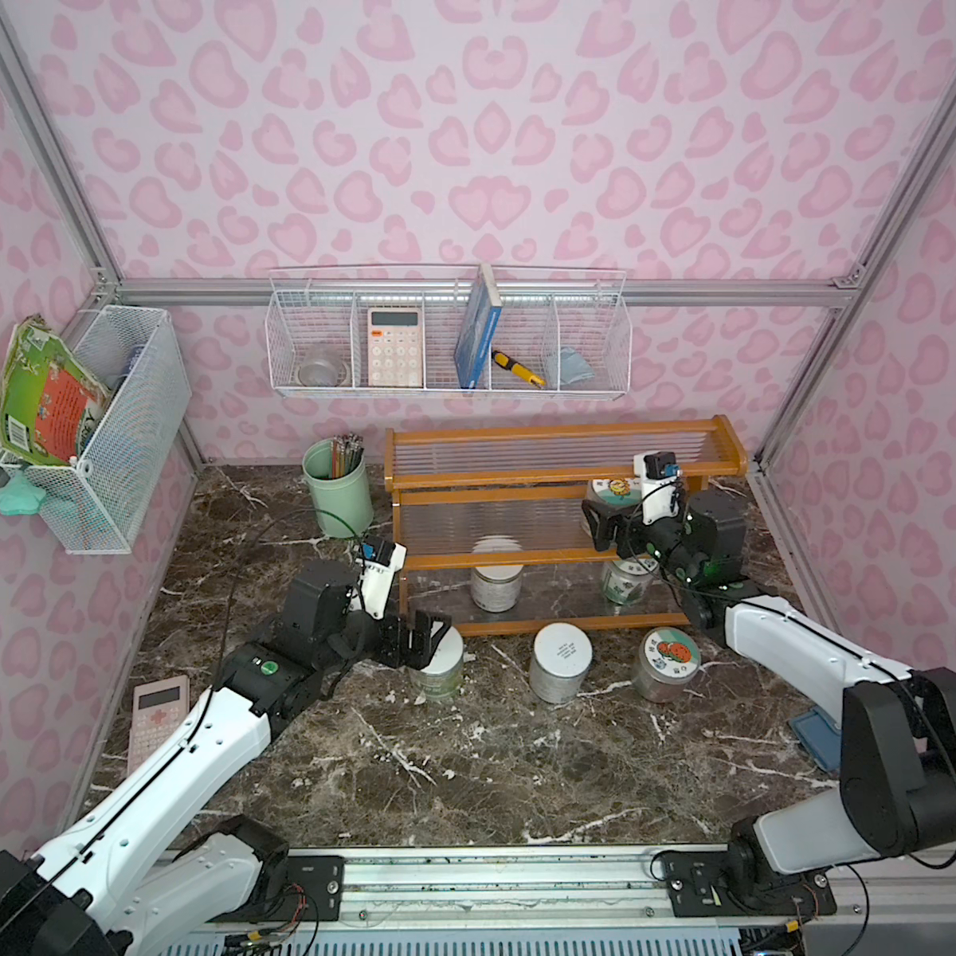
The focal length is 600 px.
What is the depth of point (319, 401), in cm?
117.8
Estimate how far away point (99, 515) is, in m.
0.761
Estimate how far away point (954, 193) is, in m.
0.812
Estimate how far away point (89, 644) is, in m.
0.929
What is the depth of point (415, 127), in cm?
81.6
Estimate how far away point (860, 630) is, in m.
1.009
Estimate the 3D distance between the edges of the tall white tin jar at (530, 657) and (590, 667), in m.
0.084
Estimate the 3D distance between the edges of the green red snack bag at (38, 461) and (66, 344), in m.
0.164
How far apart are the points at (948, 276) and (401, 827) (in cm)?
106.1
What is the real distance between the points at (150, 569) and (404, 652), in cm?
66.8
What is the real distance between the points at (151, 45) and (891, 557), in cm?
126.4
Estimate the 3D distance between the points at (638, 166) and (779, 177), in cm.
20.6
